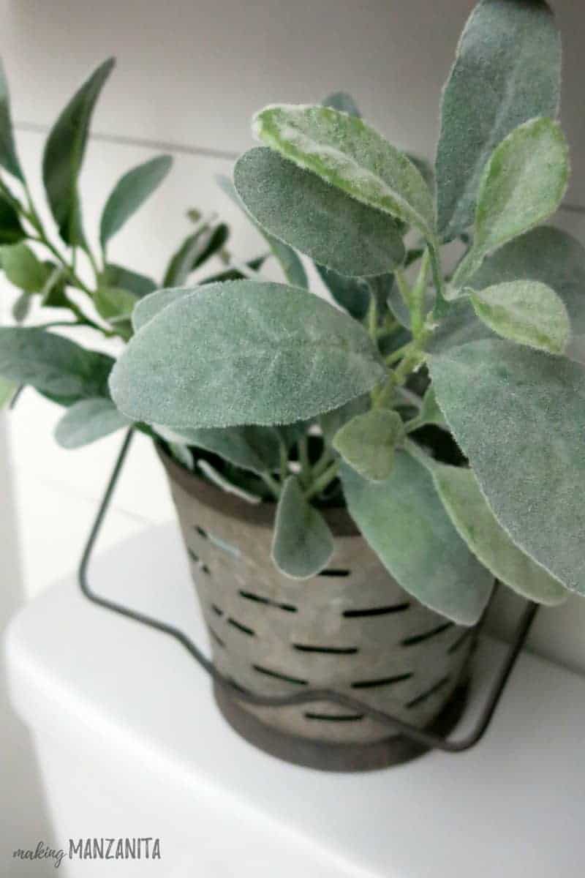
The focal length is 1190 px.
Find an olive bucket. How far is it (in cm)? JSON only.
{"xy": [316, 636], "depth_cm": 55.5}
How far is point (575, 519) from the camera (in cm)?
39.8
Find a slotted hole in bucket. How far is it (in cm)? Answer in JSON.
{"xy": [375, 610], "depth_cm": 54.5}
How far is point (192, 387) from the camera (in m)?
0.40
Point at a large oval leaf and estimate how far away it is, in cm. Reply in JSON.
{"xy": [245, 360], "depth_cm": 40.8}
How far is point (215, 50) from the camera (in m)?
0.69
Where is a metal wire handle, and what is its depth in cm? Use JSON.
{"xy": [309, 693], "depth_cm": 56.8}
